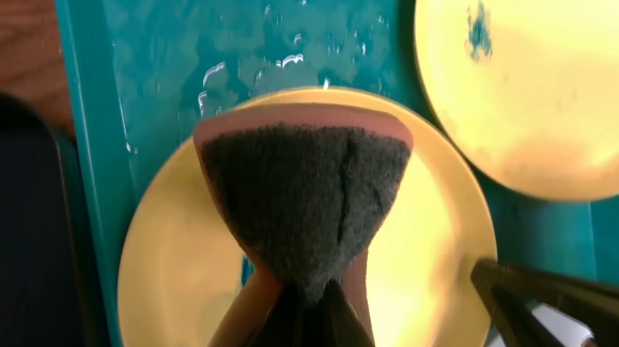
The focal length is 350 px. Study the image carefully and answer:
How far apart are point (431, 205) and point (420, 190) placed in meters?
0.01

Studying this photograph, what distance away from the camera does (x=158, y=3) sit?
0.556ft

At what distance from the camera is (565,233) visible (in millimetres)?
222

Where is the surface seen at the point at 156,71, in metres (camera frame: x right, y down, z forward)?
(-0.075, -0.050, 0.170)

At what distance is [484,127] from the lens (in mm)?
199

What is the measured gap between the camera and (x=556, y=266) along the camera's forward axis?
220mm

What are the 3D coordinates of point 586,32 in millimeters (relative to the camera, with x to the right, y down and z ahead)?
(171, -87, 212)

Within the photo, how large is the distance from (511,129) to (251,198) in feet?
0.58

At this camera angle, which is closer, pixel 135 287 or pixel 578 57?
pixel 135 287

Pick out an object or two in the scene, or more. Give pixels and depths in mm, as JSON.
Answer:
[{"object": "sponge", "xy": [305, 194], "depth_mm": 91}, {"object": "yellow-green plate", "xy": [182, 259], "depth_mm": 166}, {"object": "tray", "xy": [235, 34], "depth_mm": 178}]

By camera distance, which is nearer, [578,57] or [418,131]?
[418,131]

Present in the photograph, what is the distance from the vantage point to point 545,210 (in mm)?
219

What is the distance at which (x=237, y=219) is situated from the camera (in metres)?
0.09

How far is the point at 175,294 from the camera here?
166mm

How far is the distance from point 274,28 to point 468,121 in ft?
0.39

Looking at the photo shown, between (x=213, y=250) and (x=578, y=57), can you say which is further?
(x=578, y=57)

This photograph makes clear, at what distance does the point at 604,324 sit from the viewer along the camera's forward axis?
127 millimetres

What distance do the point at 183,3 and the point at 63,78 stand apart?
67 mm
